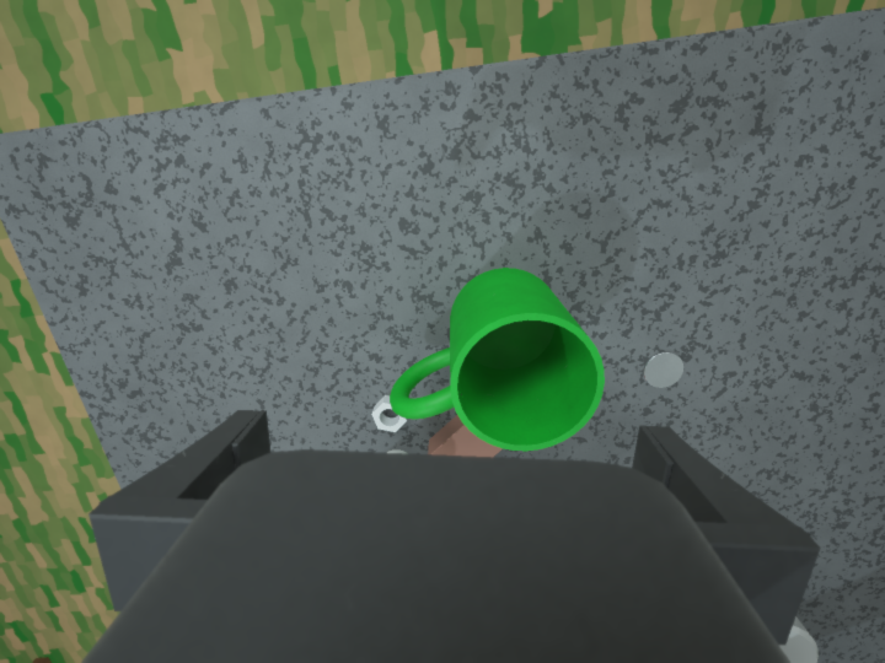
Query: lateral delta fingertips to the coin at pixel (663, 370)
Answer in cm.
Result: 12.9cm to the right
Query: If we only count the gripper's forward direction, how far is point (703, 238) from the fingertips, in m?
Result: approximately 0.153m
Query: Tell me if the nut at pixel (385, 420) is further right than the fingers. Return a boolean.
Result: false
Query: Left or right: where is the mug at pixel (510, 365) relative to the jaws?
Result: right
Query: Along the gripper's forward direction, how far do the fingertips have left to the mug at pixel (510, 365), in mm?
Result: approximately 149mm
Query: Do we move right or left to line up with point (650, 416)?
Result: right
